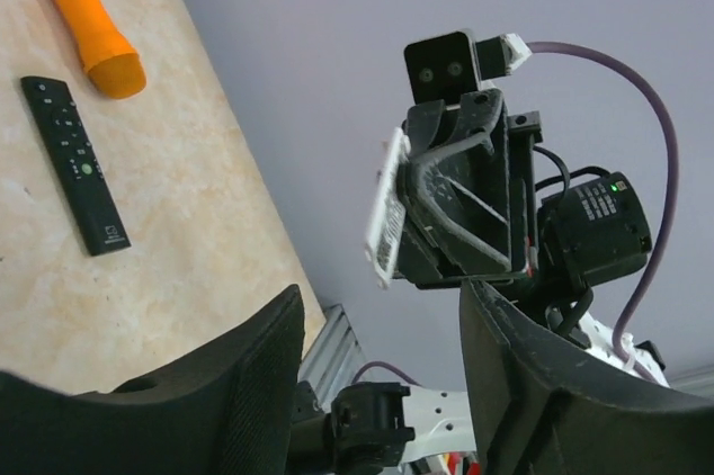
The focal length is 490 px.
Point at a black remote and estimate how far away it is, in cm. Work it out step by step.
Position in the image: (76, 166)
Endpoints: (41, 77), (111, 251)
Span in pixels = √((111 - 41)² + (251 - 77)²) = 188 px
Real span ≈ 15.0 cm
Depth = focal length · real span / span in pixels = 490 · 15.0 / 188 = 39.1 cm
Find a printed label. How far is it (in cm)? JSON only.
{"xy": [391, 213], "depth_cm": 16.3}
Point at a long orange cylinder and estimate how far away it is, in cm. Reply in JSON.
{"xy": [89, 21], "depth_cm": 43.6}
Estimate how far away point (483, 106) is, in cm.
24.9
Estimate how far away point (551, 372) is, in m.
0.081
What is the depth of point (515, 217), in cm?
23.3
